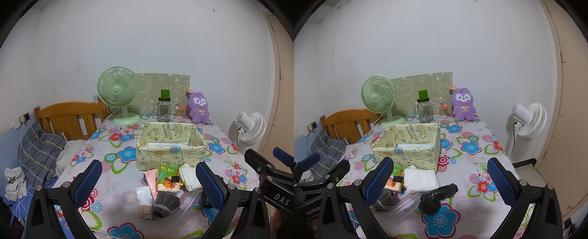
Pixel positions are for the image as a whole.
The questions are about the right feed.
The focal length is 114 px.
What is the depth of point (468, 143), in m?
0.44
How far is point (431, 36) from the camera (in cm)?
55.7
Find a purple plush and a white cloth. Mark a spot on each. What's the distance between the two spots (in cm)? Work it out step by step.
Purple plush: pixel (463, 104), depth ≈ 62.6 cm
White cloth: pixel (422, 180), depth ≈ 25.2 cm
Gap across the image ≈ 30.8 cm
Depth gap = 62.6 - 25.2 = 37.4 cm
Straight-line distance = √(gap across the image² + depth gap²) = √(30.8² + 37.4²) = 48.4 cm
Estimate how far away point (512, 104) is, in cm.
73.6
